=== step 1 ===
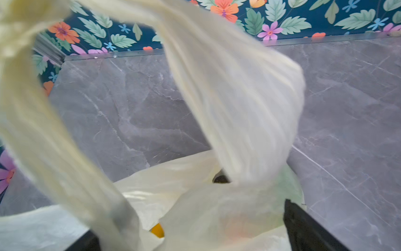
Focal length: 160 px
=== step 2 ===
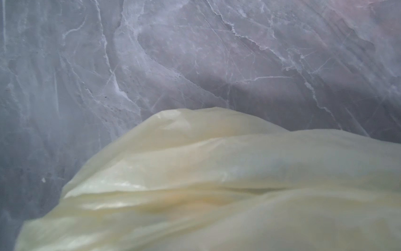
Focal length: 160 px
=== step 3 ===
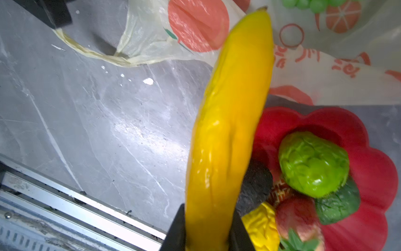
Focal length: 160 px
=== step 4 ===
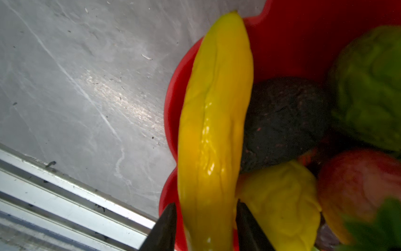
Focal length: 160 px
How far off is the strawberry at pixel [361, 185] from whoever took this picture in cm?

I'd say 8.1 centimeters.

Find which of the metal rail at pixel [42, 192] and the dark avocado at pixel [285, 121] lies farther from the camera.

The metal rail is the farther one.

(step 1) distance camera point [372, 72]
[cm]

34.7 centimeters, roughly.

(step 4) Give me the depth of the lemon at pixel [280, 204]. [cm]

That's 10.0 centimeters.

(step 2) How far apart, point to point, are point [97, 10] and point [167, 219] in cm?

They're about 25.5 centimeters apart.

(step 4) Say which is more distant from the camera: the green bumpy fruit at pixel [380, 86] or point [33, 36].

It's point [33, 36].

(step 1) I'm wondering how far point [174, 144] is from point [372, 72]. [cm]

I'd say 48.0 centimeters.

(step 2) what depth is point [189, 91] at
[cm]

Estimated at 18.3 centimeters.

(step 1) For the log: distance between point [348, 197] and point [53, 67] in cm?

That's roughly 92.0 centimeters.

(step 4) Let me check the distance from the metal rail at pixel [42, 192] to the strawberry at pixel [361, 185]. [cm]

Around 24.6 centimeters.

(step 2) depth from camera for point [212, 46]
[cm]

Roughly 18.9 centimeters.

